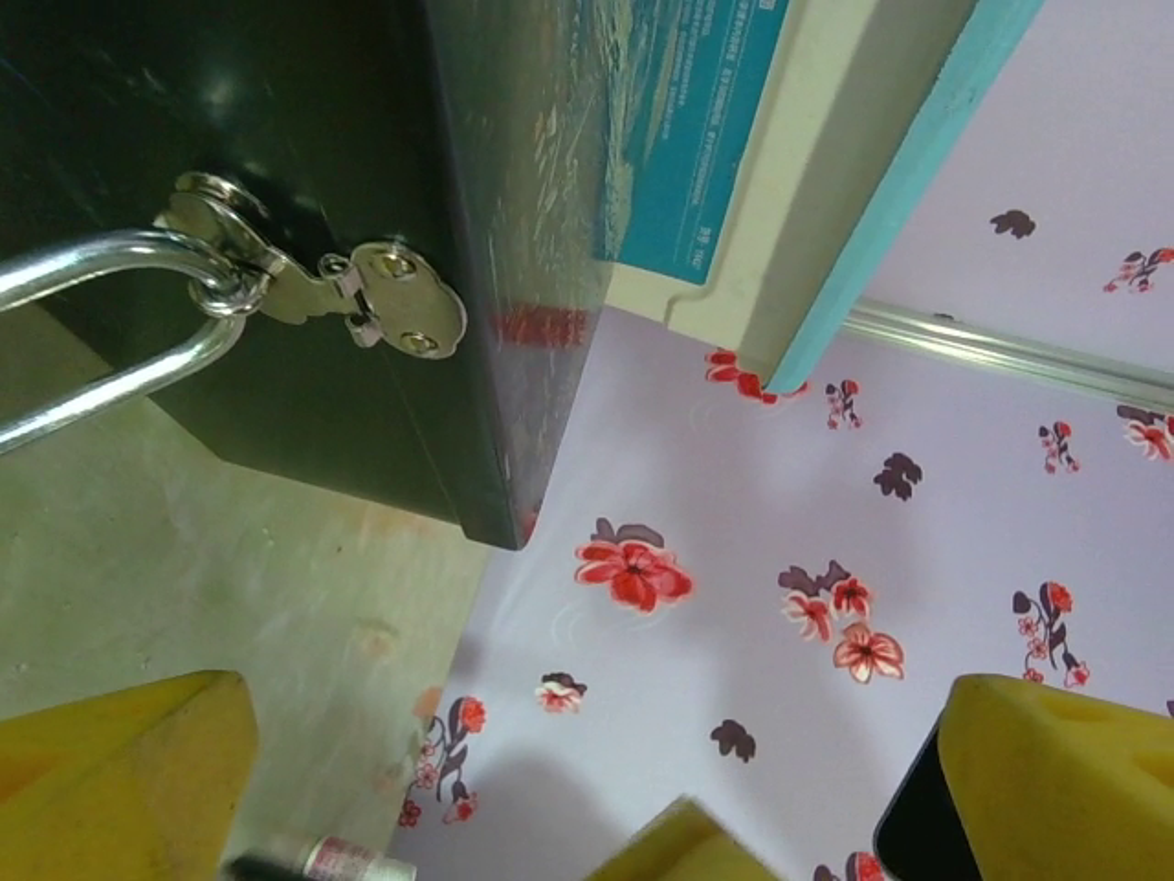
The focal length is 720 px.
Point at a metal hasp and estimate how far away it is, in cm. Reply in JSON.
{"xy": [389, 294], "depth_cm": 8.3}
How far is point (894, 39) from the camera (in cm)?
22.1
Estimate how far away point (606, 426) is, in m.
0.790
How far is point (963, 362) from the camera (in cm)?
84.1
